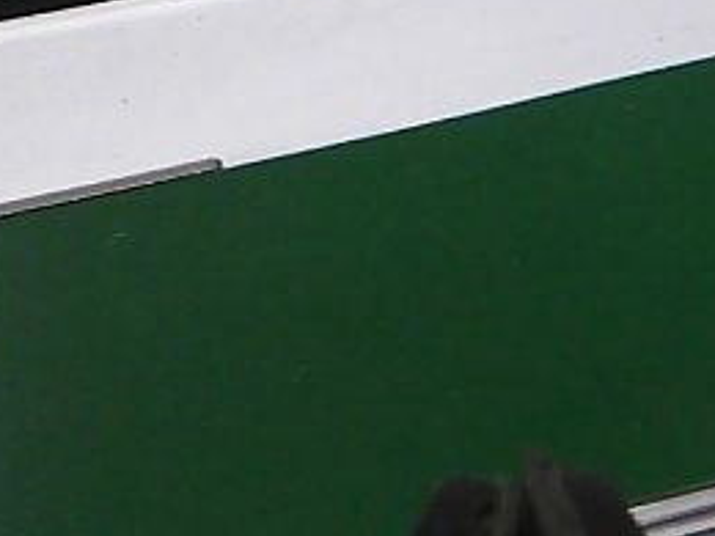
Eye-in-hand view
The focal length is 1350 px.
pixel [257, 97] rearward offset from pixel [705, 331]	19.1 cm.
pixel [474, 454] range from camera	35.1 cm.
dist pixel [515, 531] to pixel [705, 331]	27.5 cm.
